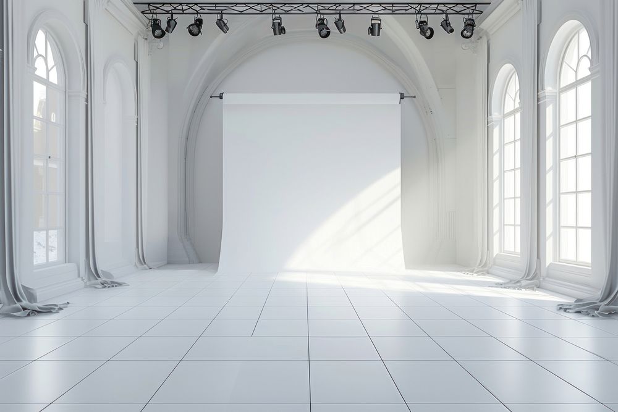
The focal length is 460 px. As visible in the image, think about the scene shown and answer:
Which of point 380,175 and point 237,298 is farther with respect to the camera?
point 380,175

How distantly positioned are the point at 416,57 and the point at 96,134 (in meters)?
5.42

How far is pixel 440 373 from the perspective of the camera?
7.99 ft

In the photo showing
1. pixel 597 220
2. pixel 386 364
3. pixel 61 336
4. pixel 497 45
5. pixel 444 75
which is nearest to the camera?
pixel 386 364

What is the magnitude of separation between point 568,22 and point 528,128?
1252 millimetres

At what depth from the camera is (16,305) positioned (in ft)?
12.8

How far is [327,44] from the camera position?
8570 mm

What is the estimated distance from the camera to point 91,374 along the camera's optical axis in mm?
2426

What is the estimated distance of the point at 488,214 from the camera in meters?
7.00

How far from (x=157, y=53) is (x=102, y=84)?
2.00 meters

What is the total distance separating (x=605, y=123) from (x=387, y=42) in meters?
4.75

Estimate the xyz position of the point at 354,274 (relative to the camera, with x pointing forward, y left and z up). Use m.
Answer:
(6.66, -0.66, -0.99)

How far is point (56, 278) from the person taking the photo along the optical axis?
16.3 ft

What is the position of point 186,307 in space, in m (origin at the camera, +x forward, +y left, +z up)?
(4.21, 1.12, -0.93)

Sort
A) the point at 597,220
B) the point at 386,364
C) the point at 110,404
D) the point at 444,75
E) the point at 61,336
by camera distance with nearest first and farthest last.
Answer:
the point at 110,404
the point at 386,364
the point at 61,336
the point at 597,220
the point at 444,75

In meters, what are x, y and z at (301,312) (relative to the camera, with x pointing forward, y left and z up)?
(3.99, 0.07, -0.92)

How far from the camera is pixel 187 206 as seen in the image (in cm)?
831

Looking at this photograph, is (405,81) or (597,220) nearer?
(597,220)

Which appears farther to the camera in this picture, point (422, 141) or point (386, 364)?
point (422, 141)

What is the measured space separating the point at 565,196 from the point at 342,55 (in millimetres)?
4833

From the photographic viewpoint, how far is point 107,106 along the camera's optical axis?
22.4 ft

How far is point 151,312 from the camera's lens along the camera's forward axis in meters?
4.00

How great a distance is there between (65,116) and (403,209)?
18.6 ft
